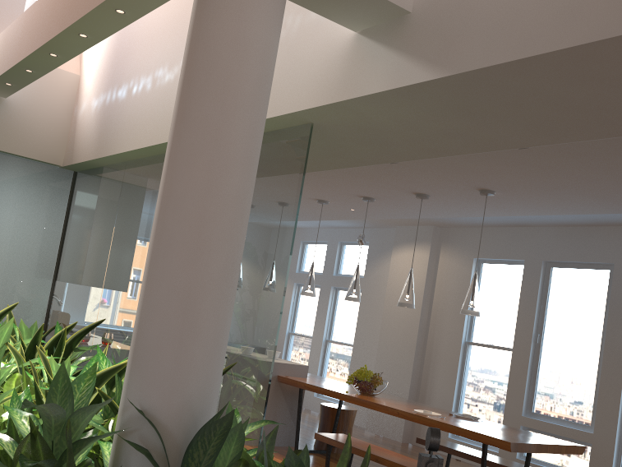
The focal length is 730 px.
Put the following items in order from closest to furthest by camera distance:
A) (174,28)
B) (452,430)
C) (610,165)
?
(610,165) → (174,28) → (452,430)

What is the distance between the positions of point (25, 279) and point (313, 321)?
18.2 feet

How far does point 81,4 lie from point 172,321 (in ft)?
7.78

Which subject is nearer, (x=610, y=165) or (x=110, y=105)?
(x=610, y=165)

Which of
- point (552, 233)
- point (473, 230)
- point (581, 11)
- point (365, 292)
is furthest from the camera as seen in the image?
point (365, 292)

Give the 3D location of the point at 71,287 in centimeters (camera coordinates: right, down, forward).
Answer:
(-197, 44, 601)

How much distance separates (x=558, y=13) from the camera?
2335 millimetres

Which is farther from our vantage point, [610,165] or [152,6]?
[610,165]

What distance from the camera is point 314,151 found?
4.24 meters

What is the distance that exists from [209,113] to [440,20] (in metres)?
0.98

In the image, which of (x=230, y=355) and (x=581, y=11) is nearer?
(x=581, y=11)

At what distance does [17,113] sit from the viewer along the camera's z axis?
20.2 feet

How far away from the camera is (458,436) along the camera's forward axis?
27.5 ft

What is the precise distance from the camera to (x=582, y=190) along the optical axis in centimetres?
521

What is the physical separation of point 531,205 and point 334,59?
10.8 feet

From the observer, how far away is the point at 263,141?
397cm

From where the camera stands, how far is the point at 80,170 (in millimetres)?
6429

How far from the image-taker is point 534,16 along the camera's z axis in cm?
241

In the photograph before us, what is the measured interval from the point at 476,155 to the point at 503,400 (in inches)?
163

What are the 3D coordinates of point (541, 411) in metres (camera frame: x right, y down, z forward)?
(2.42, 1.87, 7.59)

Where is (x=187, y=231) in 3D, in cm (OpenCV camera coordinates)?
(-41, -1, 242)

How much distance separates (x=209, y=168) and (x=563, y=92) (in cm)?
131

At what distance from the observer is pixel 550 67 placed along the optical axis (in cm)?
246
